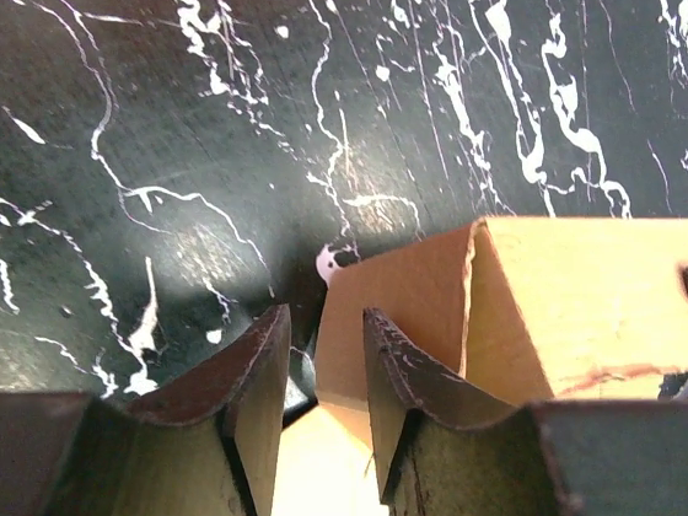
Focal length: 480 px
Could you estimate how far the point at x=353, y=471 is from the camera in millimetres?
About 214 millimetres

Of the point at x=441, y=150 and the point at x=5, y=195, which is a longer way from the camera?
The point at x=441, y=150

Does the point at x=530, y=148 appear deeper in the image than the point at x=385, y=220? Return a boolean.
True

Find the depth of the point at x=107, y=234. Answer in millimetres.
About 167 millimetres

From the camera, how far is the point at x=49, y=107 in millimetres?
About 157 millimetres

